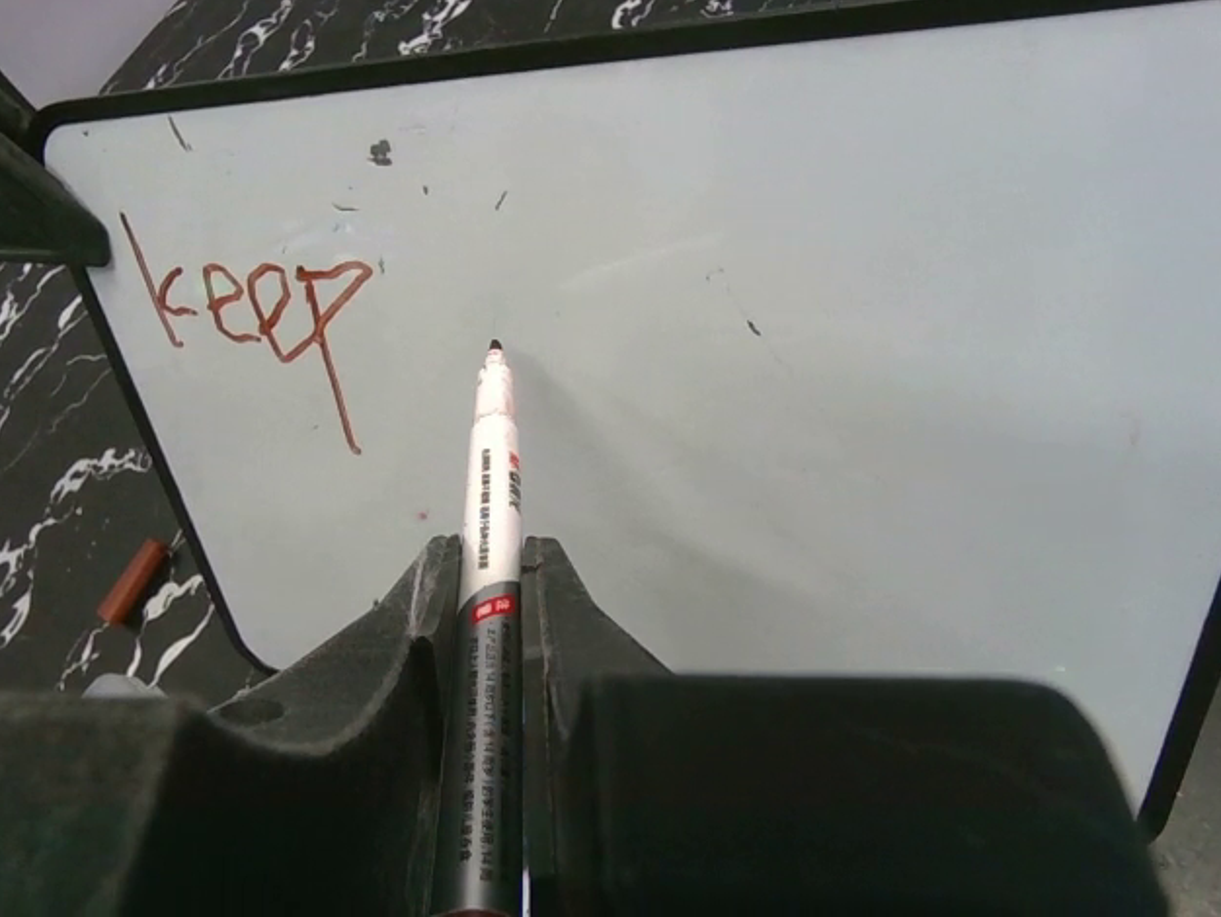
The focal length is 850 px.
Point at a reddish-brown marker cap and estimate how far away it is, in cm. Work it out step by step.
Pixel: (118, 605)
Endpoints: (106, 621), (158, 543)
Span in pixels = √((158 - 106)² + (621 - 543)²) = 94 px
True span ≈ 4.1 cm
Distance from the camera = focal length · true span / span in pixels = 850 · 4.1 / 94 = 37.1 cm
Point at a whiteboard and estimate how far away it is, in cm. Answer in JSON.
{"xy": [888, 278], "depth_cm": 16.8}
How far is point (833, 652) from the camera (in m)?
0.223
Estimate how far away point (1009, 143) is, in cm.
14.9
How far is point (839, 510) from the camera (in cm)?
19.9
